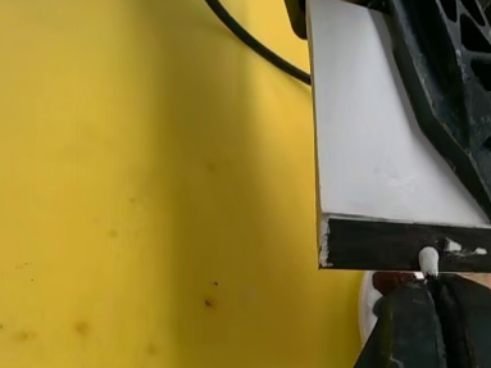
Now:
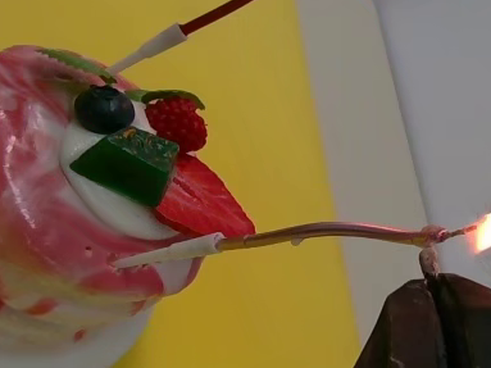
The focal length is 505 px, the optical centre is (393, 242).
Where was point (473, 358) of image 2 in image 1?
on the gripper
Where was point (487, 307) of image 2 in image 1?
on the gripper
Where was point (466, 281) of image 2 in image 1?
on the gripper
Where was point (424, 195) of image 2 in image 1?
out of view
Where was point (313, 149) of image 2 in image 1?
out of view
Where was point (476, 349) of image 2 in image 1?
on the gripper
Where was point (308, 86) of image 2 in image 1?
out of view
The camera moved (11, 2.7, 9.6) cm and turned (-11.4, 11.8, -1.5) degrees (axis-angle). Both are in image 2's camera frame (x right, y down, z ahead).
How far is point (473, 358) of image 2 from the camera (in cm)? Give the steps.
In image 1: it moves with the camera, so can't triangulate
Depth by eye ≈ 6.9 cm
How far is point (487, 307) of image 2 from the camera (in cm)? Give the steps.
In image 1: it moves with the camera, so can't triangulate
Depth by eye ≈ 7.9 cm
